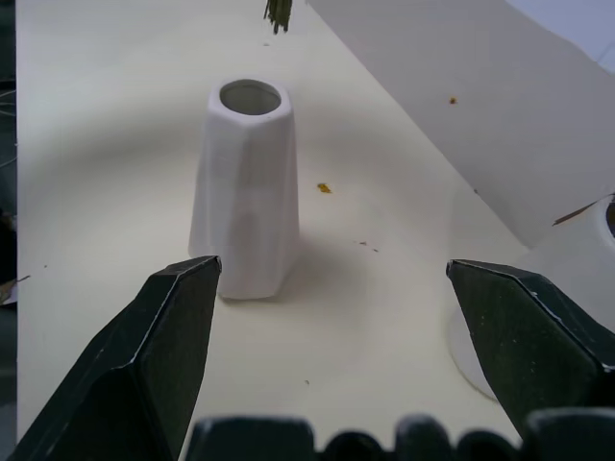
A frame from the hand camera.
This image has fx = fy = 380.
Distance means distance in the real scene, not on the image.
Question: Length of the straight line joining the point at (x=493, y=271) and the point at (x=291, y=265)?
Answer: roughly 7.9 inches

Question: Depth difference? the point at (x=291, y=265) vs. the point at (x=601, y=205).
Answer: roughly 3.5 inches

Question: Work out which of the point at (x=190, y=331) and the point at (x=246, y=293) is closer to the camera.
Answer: the point at (x=190, y=331)

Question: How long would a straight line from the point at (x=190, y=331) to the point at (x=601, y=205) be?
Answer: roughly 8.1 inches

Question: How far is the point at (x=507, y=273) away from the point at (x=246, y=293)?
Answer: roughly 8.0 inches

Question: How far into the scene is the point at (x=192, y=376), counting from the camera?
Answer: roughly 3.2 inches

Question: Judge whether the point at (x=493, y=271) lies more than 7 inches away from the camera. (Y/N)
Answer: N

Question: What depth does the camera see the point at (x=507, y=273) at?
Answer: roughly 3.2 inches

